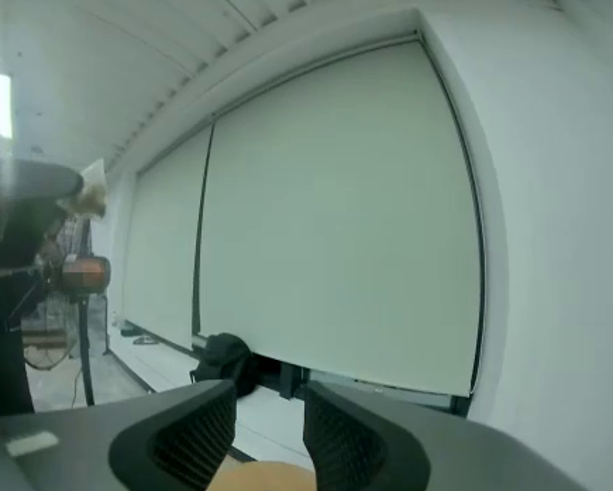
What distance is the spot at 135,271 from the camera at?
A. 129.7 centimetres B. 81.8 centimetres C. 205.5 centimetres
C
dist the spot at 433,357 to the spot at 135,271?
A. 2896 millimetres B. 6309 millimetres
A
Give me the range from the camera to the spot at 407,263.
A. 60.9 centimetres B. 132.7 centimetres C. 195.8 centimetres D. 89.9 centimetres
D
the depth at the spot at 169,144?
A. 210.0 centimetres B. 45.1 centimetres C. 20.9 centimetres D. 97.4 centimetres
A
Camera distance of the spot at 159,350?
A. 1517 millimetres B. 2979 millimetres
A
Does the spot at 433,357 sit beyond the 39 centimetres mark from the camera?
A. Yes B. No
A
